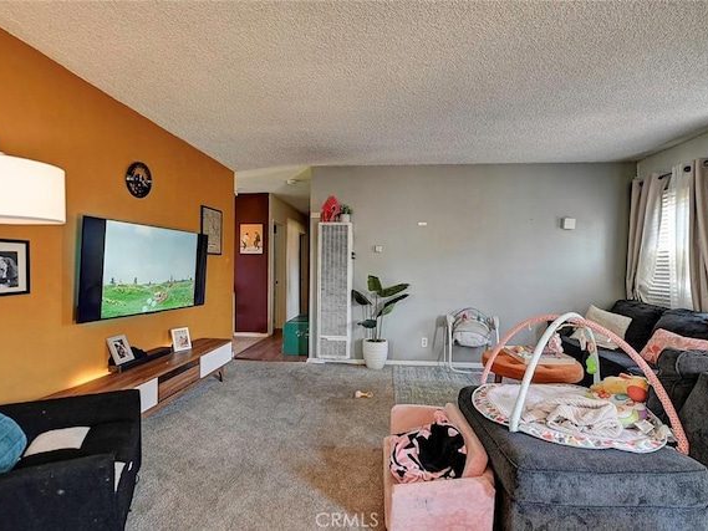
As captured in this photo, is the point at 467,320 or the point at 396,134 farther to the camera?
the point at 467,320

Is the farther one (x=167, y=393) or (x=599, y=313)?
(x=599, y=313)

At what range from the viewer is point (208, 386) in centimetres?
346

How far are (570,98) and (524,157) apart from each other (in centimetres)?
150

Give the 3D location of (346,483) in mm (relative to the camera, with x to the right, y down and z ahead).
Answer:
(-42, 1193, 1960)

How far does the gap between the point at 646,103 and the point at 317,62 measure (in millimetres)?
2400

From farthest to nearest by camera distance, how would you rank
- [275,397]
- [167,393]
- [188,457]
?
[275,397] → [167,393] → [188,457]

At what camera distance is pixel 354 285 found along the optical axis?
4.44m

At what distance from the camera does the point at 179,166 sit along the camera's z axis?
3.39m

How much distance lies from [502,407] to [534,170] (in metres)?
3.47

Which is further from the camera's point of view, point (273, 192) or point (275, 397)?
point (273, 192)

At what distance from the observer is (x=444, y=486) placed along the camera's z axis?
142cm

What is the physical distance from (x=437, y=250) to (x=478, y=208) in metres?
0.71

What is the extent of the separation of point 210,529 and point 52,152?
2.25 m

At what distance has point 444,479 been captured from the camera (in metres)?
1.50

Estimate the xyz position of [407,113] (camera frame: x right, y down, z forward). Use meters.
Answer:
(0.42, -1.19, 2.82)

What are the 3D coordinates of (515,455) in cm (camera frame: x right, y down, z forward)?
(60, 70, 133)

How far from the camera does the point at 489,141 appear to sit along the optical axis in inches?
137

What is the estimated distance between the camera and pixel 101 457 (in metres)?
1.20

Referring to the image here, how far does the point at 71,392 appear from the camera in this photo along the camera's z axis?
7.02 ft

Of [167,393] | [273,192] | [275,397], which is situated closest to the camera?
[167,393]

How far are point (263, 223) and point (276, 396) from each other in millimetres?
3384

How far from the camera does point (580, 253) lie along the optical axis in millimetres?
4272
